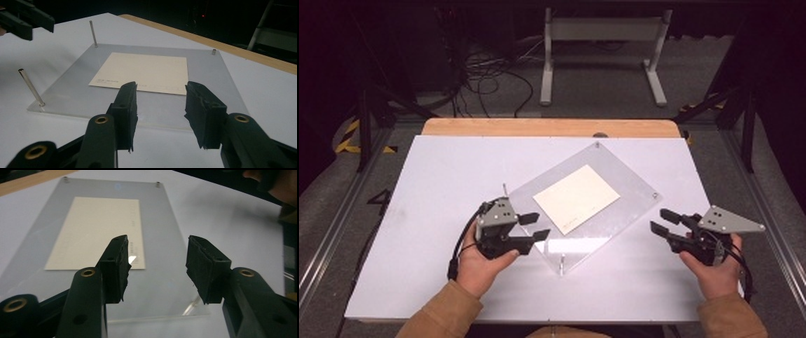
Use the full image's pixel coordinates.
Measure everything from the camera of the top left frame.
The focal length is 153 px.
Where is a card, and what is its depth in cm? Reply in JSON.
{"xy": [143, 71], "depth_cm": 31.9}
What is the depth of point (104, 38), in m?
0.459
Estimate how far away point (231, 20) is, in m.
1.572
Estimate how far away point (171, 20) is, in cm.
160.8
